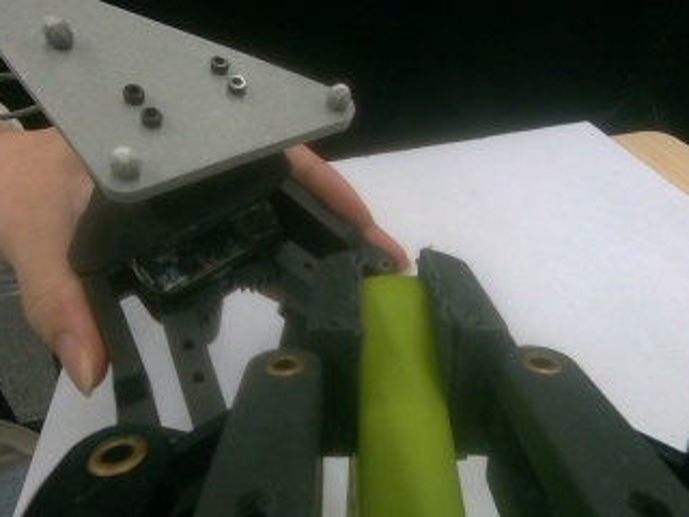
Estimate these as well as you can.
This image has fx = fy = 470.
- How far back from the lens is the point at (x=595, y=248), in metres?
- Around 0.354 metres.
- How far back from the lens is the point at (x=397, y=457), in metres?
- Around 0.071 metres.
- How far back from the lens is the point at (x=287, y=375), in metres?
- Around 0.068 metres.
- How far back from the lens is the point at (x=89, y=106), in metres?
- Around 0.110 metres.
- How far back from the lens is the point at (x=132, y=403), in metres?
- Around 0.127 metres.
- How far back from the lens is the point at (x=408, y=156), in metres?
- Around 0.471 metres.
